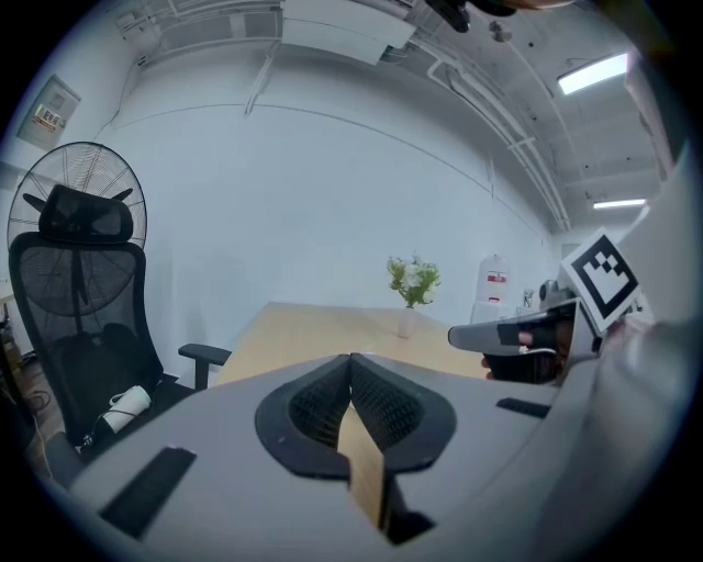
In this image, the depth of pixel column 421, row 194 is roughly 119 centimeters.
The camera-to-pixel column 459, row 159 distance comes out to 134 centimeters.
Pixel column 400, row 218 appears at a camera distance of 114 centimeters.
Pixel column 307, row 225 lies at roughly 96 centimeters from the camera.
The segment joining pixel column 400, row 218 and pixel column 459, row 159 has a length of 116 centimeters.
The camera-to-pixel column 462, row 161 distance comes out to 136 centimeters.
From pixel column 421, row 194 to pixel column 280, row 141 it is 111 centimeters.
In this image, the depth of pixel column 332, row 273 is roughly 103 centimeters.
